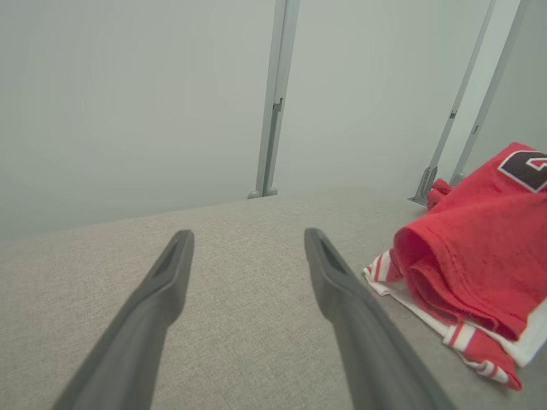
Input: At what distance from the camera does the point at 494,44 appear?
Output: Around 46.1 in.
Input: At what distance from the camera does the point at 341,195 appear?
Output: Around 21.1 in.
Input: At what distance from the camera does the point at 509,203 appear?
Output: Around 10.4 in.
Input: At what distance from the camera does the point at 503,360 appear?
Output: Around 8.6 in.
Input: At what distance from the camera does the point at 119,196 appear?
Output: Around 23.8 in.
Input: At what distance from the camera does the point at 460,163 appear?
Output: Around 52.2 in.
